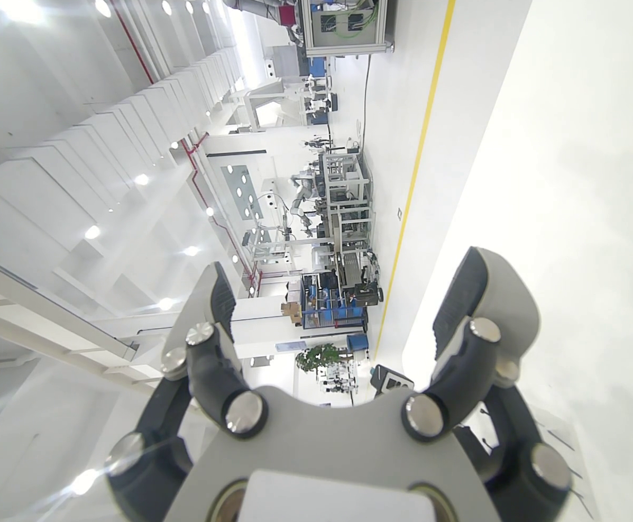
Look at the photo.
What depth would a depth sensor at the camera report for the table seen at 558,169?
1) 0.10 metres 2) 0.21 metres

2

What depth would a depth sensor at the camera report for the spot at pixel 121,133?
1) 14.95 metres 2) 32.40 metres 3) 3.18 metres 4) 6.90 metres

3

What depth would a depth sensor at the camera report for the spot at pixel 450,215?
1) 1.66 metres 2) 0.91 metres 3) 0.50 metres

1

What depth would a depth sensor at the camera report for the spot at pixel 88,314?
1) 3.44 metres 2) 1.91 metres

1

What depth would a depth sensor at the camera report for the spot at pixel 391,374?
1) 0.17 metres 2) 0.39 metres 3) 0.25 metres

2

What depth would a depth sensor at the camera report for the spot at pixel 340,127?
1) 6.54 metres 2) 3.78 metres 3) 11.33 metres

1

